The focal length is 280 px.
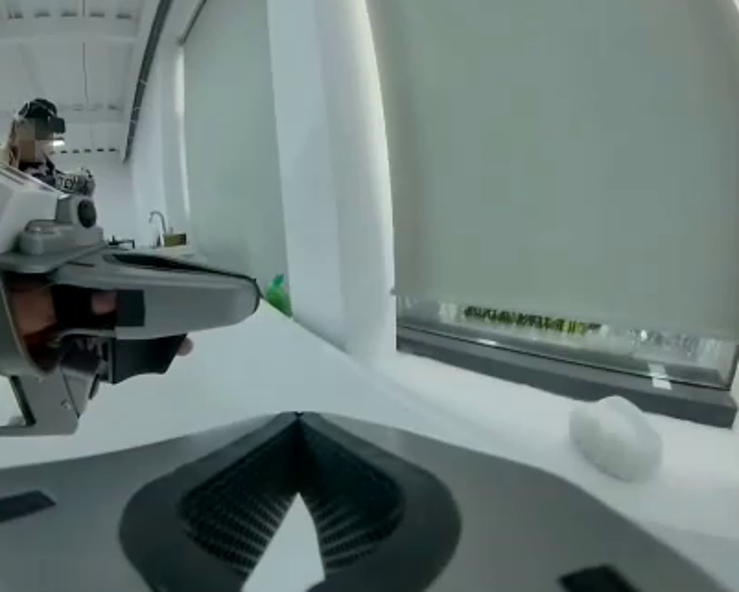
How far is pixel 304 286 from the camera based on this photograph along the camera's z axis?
0.708 meters

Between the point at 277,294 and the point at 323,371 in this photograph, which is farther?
the point at 277,294

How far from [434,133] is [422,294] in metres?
0.362

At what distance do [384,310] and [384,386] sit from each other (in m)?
0.301

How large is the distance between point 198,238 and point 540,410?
1.858m

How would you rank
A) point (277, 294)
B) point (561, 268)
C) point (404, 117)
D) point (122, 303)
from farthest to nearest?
point (277, 294)
point (404, 117)
point (561, 268)
point (122, 303)

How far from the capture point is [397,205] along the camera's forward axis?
0.670 metres

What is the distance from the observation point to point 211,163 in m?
1.231

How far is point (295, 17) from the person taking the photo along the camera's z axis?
0.478m

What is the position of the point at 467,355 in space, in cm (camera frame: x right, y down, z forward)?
(24.1, 14.5, 69.4)

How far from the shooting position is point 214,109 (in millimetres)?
1097

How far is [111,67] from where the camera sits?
53.40 inches

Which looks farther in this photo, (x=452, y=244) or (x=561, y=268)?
(x=452, y=244)

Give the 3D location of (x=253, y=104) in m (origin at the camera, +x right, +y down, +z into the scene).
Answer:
(-0.432, -0.763, 0.883)

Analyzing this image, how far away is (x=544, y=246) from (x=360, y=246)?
37.6 cm

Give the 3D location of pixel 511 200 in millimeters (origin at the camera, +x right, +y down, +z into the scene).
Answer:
(271, -171, 497)

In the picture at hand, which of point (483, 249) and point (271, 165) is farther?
point (271, 165)

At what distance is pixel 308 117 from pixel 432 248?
414 millimetres

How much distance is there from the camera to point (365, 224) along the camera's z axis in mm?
644

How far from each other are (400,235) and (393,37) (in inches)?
19.56

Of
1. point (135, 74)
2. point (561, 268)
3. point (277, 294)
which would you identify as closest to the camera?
point (561, 268)

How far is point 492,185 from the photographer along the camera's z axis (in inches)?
20.20

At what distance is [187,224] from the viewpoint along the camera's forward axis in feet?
5.298
